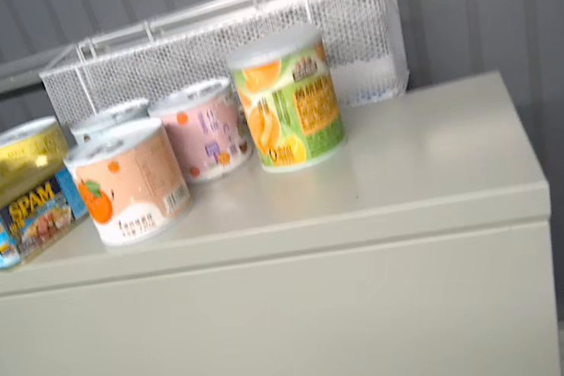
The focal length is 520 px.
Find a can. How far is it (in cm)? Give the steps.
Position in the image: (126, 169)
Opposite edges: (86, 204), (176, 160)
Span in pixels = sqrt((176 - 86)^2 + (204 - 160)^2) = 100 px
Physical span ≈ 6.9 cm
Depth = focal length * physical span / span in pixels = 520 * 6.9 / 100 = 35.9 cm
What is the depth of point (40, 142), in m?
0.51
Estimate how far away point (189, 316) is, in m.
0.37
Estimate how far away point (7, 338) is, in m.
0.44
